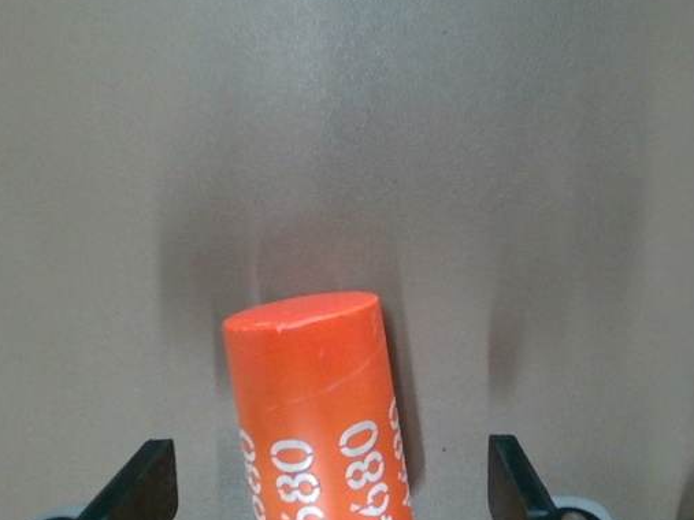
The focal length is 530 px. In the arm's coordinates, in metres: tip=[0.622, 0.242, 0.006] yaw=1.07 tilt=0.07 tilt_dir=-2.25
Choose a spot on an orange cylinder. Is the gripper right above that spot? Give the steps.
Orange cylinder: pixel (316, 435)
Going straight down, the gripper lands at: (335, 450)
Error right in the image ≈ -0.001 m
Error up in the image ≈ 0.014 m
Image right, in the arm's axes = (cos(yaw), sin(yaw)) = (cos(1.07), sin(1.07)) = (0.480, 0.877)
Image up, in the arm's axes = (-sin(yaw), cos(yaw)) = (-0.877, 0.480)
Move = error right * image right + error up * image up = -0.001 * (0.480, 0.877) + 0.014 * (-0.877, 0.480) = (-0.013, 0.006) m
New position = tip + move = (0.622, 0.242) + (-0.013, 0.006) = (0.609, 0.248) m
Length of the move = sqrt((-0.013)^2 + 0.006^2) = 0.014 m
Lined up (within 0.02 m)? 0.014 < 0.02, so yes
